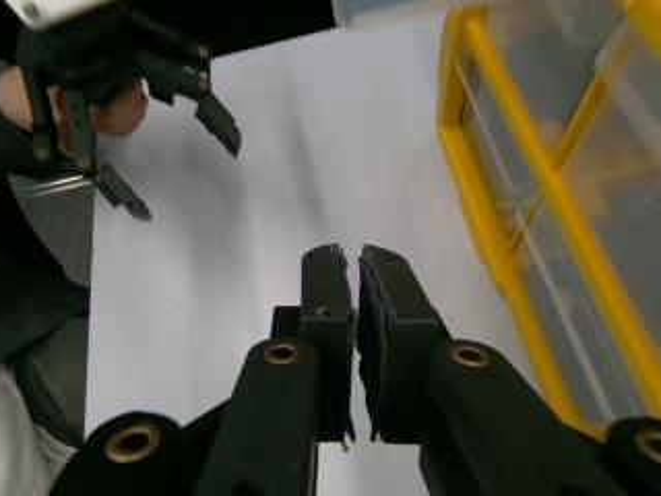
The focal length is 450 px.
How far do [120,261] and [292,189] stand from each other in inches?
6.17

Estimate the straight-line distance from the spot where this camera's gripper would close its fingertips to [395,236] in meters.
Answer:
0.252

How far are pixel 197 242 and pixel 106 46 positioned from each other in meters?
0.161

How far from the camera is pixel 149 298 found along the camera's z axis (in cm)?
35.0

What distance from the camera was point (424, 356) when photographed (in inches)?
2.98

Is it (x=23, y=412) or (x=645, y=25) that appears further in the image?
(x=23, y=412)

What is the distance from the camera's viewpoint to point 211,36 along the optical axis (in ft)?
3.729

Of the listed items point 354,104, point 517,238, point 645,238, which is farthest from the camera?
point 354,104

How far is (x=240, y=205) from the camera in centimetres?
38.5

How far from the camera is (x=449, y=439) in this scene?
0.217 feet

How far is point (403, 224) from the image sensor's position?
364 mm

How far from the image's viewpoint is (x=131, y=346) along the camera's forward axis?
0.332 m

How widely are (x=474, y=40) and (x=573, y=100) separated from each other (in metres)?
0.101

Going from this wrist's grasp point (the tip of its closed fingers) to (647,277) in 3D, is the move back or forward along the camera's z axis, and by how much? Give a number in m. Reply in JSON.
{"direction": "forward", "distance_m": 0.067}

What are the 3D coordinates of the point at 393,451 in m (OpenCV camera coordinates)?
(0.040, 0.129, 0.287)

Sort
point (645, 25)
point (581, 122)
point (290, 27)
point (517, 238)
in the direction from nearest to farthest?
1. point (645, 25)
2. point (581, 122)
3. point (517, 238)
4. point (290, 27)

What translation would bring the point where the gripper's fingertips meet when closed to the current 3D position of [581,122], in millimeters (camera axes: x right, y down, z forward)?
(106, -61, 86)

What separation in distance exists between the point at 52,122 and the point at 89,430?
209 millimetres

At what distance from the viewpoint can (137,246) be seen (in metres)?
0.372

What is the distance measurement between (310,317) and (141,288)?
316mm

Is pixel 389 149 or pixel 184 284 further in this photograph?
pixel 389 149

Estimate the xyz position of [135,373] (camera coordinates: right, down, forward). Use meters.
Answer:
(-0.144, 0.092, 0.323)

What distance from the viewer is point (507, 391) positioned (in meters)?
0.062

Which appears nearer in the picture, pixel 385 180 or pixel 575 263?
pixel 575 263

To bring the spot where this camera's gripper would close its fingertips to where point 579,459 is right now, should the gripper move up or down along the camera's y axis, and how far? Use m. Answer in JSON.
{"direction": "down", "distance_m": 0.017}

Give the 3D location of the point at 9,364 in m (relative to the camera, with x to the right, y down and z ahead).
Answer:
(-0.308, 0.112, 0.411)

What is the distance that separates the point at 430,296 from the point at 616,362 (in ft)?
0.474
